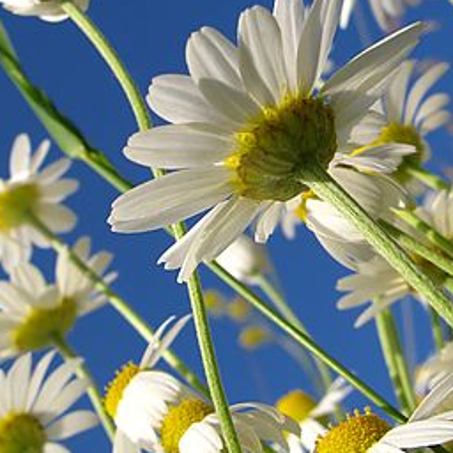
Of the green leaf at (20, 76) and the yellow disc floret at (284, 149), the shallower in depth is the yellow disc floret.
The camomile flower at (252, 121) lies at a distance from the green leaf at (20, 76) of about four centimetres.
The distance of the green flower stem at (441, 452) from the yellow disc floret at (284, 149) is about three centimetres.
The depth of the camomile flower at (252, 121) is seventeen centimetres.
The depth of the green flower stem at (441, 452) is seventeen centimetres.
Pixel (367, 443) lies at a distance from pixel (308, 145) of about three centimetres.
The image puts pixel (207, 75) at a depth of seventeen centimetres.
